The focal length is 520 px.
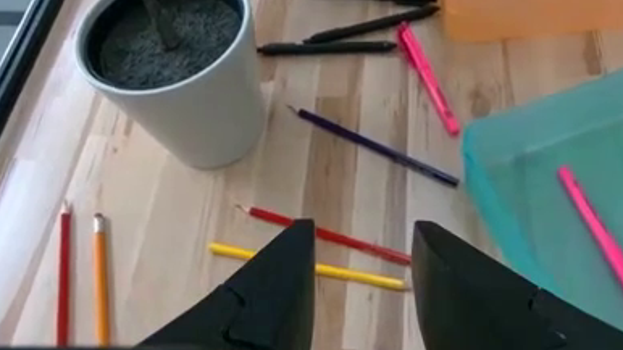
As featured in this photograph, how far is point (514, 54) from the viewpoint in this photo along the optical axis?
0.497 metres

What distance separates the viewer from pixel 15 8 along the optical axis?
80.18 inches

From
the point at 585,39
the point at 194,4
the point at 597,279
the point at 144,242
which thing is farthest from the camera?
the point at 585,39

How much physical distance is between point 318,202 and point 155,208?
0.146 metres

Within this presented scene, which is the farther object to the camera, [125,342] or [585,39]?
[585,39]

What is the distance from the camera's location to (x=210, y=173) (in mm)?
480

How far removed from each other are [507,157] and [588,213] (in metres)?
0.077

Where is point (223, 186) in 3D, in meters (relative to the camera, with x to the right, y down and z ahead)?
(-0.079, 0.010, 0.471)

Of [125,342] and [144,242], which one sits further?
[144,242]

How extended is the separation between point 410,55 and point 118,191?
1.002 feet

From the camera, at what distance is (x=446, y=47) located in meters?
0.512

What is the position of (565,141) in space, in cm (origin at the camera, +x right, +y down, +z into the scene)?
(22.0, -2.9, 44.5)

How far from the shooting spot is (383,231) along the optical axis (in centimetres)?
43.1

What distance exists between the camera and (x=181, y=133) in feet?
1.343

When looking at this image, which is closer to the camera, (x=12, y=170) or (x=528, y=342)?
(x=528, y=342)

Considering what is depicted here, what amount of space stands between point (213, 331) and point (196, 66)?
34.7cm

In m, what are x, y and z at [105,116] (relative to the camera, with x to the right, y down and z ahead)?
(-0.207, -0.059, 0.528)

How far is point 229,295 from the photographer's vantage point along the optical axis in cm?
7.2

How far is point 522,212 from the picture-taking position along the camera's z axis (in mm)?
420

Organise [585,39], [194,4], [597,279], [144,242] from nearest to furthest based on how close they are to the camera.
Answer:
[597,279] → [194,4] → [144,242] → [585,39]

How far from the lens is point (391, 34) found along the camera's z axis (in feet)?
1.742

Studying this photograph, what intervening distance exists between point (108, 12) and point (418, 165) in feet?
0.930

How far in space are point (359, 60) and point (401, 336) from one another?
26.8 cm
